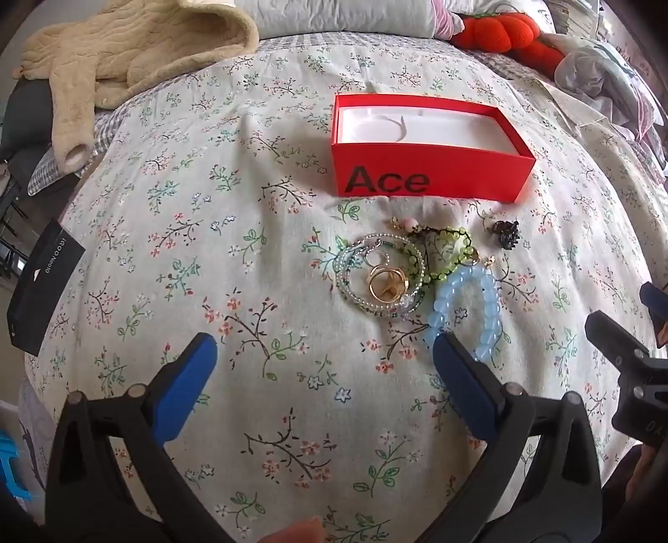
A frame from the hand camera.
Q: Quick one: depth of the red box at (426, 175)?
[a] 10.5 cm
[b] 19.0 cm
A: b
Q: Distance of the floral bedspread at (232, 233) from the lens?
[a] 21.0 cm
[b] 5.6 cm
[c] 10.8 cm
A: a
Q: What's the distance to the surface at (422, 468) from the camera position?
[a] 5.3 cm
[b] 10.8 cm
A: b
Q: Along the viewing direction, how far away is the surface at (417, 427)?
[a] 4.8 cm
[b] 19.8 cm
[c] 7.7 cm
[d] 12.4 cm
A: d
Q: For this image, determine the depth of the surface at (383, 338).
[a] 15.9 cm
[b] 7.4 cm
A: a
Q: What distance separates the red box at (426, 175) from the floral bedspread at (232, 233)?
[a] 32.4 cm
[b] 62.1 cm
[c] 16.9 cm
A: c
